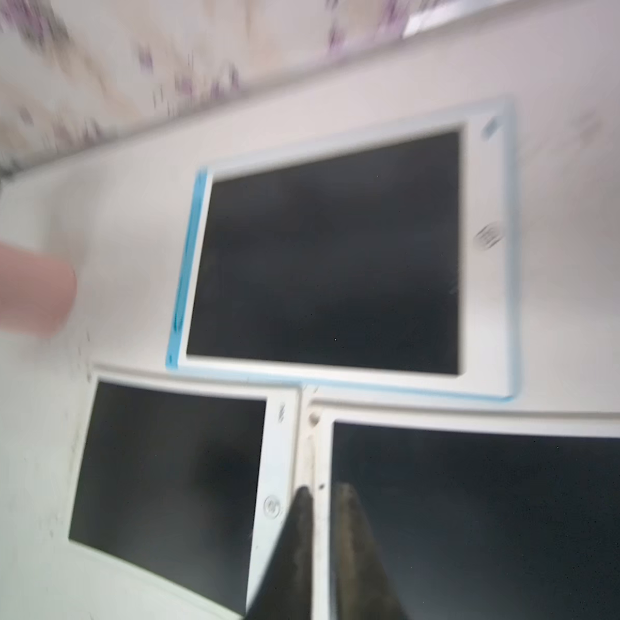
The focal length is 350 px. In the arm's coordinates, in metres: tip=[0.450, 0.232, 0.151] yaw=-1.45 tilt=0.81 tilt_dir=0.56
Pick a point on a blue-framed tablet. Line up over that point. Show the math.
Blue-framed tablet: pixel (328, 258)
Where the gripper would land: (411, 450)
Error right in the picture ≈ -0.055 m
Error up in the picture ≈ 0.131 m
Picture right, in the arm's axes = (cos(yaw), sin(yaw)) = (cos(-1.45), sin(-1.45)) = (0.121, -0.993)
Picture up, in the arm's axes = (-sin(yaw), cos(yaw)) = (0.993, 0.121)
Move = error right × picture right + error up × picture up = -0.055 × (0.121, -0.993) + 0.131 × (0.993, 0.121) = (0.123, 0.070) m
Target = tip + move = (0.450, 0.232) + (0.123, 0.070) = (0.573, 0.302) m
Distance to move = √(0.123² + 0.070²) = 0.142 m
Lined up already (within 0.02 m)? 0.142 ≥ 0.02, so no
